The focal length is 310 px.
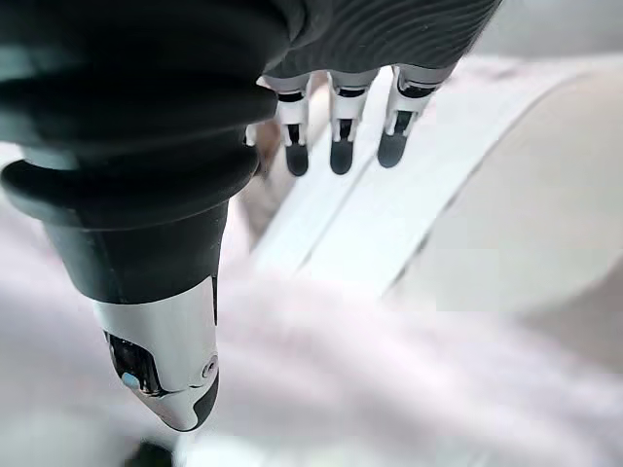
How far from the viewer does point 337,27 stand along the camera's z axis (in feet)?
0.275

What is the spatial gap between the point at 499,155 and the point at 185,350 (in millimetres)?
517

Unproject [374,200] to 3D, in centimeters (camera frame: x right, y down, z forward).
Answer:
(17.6, -11.0, 70.6)

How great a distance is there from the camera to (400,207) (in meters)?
0.601

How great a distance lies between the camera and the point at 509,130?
1.522 ft

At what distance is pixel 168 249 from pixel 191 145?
0.024 meters

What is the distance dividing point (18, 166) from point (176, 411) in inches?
3.35

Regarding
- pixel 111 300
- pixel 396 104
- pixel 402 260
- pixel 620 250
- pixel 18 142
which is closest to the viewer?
pixel 18 142

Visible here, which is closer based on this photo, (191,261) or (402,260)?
(191,261)

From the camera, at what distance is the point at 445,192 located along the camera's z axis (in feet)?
1.669

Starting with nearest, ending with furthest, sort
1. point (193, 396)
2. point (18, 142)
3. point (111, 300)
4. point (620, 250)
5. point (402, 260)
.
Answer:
point (18, 142)
point (111, 300)
point (193, 396)
point (620, 250)
point (402, 260)

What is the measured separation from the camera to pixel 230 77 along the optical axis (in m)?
0.062

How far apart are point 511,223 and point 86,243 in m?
0.435

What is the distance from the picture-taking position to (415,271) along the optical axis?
0.478m

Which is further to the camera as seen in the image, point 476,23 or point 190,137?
point 476,23

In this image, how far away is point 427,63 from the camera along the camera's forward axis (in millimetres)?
99

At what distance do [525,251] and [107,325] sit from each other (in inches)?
15.53

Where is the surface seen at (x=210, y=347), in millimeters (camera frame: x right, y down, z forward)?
(-29, 33, 100)

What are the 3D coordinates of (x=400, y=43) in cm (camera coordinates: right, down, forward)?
(3.0, -6.0, 9.0)

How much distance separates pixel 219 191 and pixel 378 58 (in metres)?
0.068

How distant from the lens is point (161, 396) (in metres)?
0.097

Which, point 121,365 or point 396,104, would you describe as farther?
point 396,104

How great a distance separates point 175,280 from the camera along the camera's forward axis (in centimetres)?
7.6
